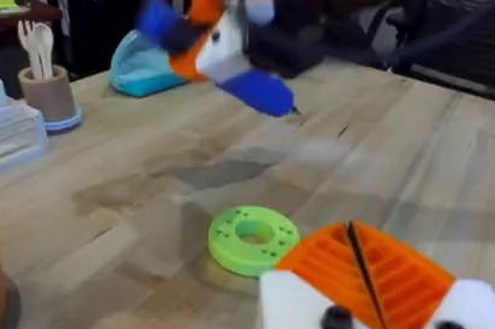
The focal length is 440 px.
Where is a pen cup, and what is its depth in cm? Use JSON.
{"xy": [48, 97], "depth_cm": 55.1}
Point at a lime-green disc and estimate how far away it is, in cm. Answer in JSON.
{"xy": [254, 237], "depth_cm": 44.1}
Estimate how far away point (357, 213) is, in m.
0.497
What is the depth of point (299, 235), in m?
0.454
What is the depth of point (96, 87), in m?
0.704
